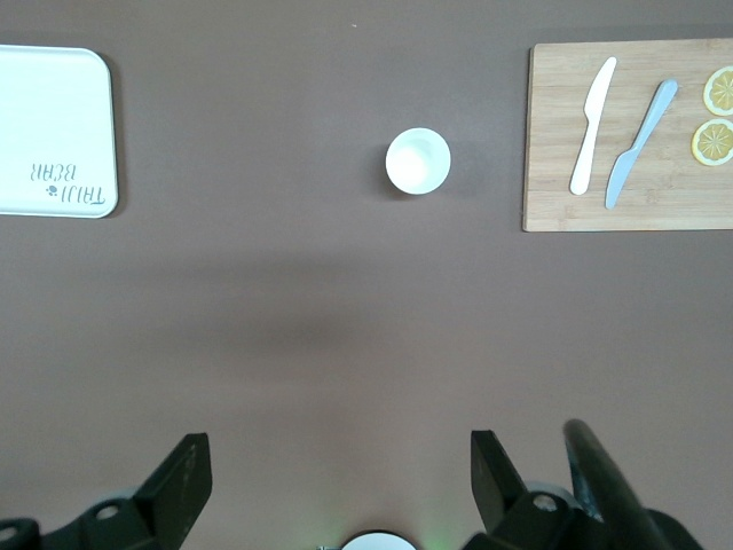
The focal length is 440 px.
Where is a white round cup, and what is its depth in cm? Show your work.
Location: (418, 155)
Edges: (418, 127), (418, 194)
Span in the image = 194 - 127 = 67 px
True span ≈ 7.9 cm
Depth = focal length * true span / span in the image = 440 * 7.9 / 67 = 51.9 cm
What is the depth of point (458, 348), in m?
0.642
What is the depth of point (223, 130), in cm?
59.7
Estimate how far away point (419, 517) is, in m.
0.692
